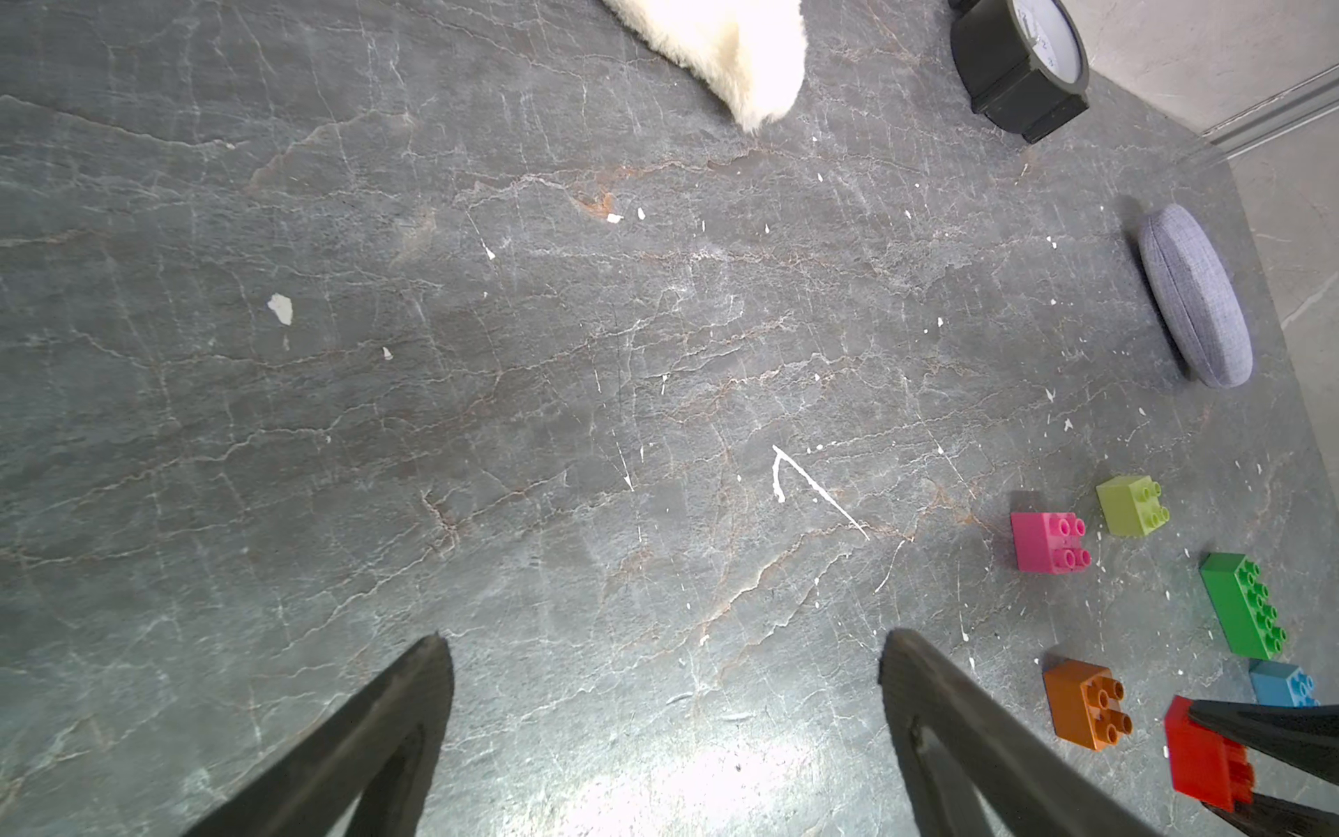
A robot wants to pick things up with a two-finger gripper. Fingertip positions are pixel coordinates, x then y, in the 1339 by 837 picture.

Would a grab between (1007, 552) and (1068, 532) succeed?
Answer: Yes

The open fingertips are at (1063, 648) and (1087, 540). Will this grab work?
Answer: No

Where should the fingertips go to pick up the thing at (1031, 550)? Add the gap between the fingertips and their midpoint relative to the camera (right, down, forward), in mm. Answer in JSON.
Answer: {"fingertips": [[1022, 598], [1054, 496]], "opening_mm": 72, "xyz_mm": [224, 81, 283]}

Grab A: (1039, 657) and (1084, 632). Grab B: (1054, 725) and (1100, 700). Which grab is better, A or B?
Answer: B

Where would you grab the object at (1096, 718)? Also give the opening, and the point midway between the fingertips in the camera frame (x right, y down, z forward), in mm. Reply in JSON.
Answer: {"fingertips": [[1056, 629], [1092, 777]], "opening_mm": 74, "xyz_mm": [232, 162, 268]}

